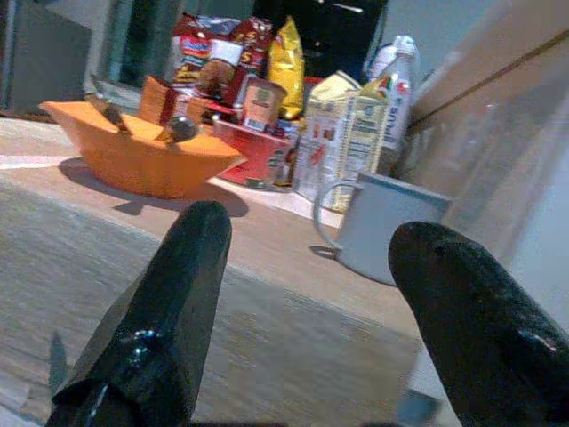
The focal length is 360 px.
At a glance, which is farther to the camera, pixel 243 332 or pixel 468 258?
pixel 243 332

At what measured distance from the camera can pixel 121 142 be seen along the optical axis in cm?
27.1

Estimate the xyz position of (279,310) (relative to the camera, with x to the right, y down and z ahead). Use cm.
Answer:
(-0.3, 6.5, 22.5)

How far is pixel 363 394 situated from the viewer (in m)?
0.221

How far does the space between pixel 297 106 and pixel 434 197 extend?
45.1 cm

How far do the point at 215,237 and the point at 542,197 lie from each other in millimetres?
200

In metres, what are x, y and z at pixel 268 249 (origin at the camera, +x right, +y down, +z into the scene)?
(-0.013, 0.033, 0.286)

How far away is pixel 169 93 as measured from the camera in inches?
27.42

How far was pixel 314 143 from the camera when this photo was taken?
1.967ft

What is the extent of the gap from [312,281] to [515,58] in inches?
9.44

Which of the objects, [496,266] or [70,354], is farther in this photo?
[70,354]

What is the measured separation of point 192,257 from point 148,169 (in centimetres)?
25.0

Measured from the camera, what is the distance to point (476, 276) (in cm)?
7.0

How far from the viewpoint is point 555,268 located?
0.194m

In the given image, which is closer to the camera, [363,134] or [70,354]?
[70,354]

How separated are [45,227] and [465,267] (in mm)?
282

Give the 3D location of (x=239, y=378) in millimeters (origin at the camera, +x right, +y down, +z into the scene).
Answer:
(-30, 116, 242)

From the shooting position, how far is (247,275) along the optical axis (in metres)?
0.231

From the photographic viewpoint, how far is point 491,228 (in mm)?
249

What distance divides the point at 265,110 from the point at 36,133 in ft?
1.030

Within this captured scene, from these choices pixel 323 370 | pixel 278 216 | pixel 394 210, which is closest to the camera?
pixel 323 370

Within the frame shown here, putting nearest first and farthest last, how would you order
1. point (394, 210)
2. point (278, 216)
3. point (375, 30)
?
point (394, 210), point (278, 216), point (375, 30)

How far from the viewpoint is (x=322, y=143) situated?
577mm
